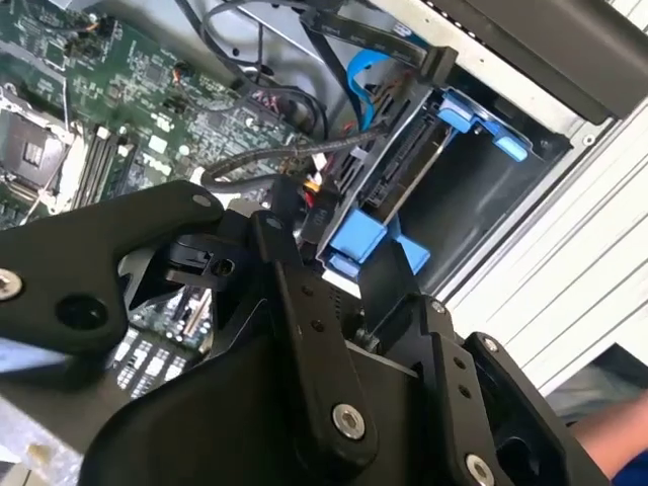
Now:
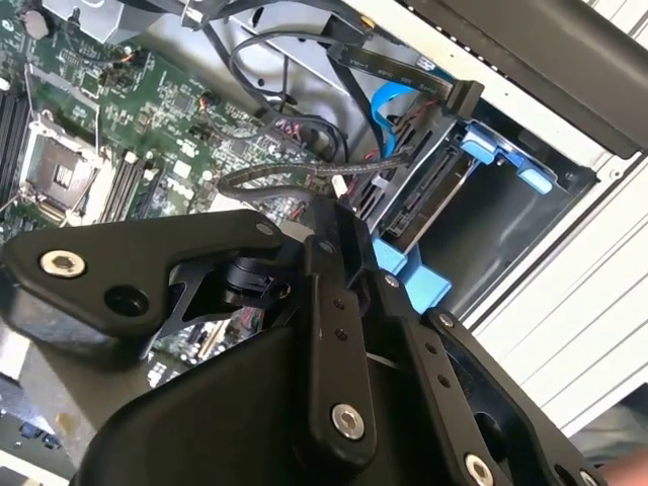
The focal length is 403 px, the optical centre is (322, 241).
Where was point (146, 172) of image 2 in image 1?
[120, 148]
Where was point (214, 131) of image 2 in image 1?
[189, 103]
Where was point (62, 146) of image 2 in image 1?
[29, 122]
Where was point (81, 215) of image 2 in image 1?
[55, 194]
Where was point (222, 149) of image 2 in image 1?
[198, 122]
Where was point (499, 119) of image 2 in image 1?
[475, 87]
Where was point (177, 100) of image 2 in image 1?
[149, 72]
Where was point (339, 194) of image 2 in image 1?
[319, 167]
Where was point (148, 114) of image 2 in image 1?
[119, 87]
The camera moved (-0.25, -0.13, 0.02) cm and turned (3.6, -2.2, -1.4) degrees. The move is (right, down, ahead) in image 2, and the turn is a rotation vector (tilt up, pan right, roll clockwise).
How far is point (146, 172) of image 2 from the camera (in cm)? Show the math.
Same point in image 1: (120, 148)
Lens distortion: small
Without the rotation = (120, 148) rotated by (-3.6, 2.2, 1.4) degrees = (143, 171)
Shift in x = 143 - 146 = -3 px, too small to triangulate
Estimated depth ~ 34.0 cm
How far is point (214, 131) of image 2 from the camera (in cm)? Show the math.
Same point in image 1: (189, 103)
Lens distortion: small
Without the rotation = (189, 103) rotated by (-3.6, 2.2, 1.4) degrees = (211, 129)
Shift in x = 211 - 214 = -3 px, too small to triangulate
Estimated depth ~ 33.7 cm
